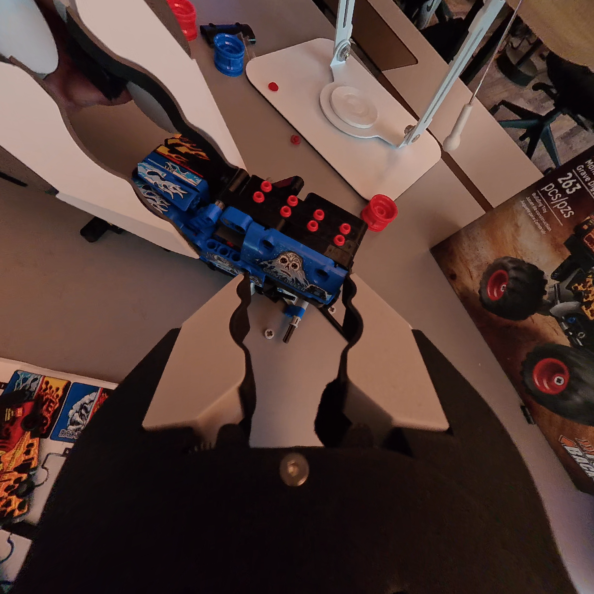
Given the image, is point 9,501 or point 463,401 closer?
point 463,401

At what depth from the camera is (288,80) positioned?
11.35 inches

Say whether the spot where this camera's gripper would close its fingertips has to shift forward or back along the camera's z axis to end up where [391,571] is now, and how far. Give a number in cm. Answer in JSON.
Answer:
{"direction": "back", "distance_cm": 11.5}

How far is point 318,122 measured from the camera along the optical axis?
0.924ft

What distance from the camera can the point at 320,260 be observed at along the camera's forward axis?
0.126 metres

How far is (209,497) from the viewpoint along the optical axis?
0.045 meters

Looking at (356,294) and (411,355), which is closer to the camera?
(411,355)

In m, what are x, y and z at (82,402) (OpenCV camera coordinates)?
(-0.129, 0.063, 0.150)

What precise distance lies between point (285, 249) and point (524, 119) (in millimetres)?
2453

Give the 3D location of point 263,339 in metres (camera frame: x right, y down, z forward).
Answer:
(-0.026, 0.033, 0.195)

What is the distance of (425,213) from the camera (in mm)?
289

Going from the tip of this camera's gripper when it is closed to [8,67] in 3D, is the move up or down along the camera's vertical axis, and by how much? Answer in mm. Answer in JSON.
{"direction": "up", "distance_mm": 61}

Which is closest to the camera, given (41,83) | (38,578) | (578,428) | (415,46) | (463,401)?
(38,578)

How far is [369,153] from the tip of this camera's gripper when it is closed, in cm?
22.1

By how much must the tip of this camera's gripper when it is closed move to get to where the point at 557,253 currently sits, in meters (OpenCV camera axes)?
(0.190, -0.017, 0.030)

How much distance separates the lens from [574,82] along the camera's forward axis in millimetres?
1357

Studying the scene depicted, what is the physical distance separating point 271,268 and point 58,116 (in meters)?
0.101

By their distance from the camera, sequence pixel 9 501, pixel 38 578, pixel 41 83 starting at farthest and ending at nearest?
pixel 9 501 > pixel 41 83 > pixel 38 578

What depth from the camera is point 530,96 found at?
2180 millimetres

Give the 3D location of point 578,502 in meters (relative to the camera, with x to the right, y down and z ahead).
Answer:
(0.255, 0.186, 0.225)

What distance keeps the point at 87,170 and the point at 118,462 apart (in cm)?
11.0

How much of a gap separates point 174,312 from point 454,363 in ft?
0.820

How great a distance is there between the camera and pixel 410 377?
7.3cm

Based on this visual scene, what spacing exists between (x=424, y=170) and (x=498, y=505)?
1.135 feet

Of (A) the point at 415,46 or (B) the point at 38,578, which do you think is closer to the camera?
(B) the point at 38,578

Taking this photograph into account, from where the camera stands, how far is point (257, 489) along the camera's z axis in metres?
0.047

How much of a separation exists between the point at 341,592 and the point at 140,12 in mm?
180
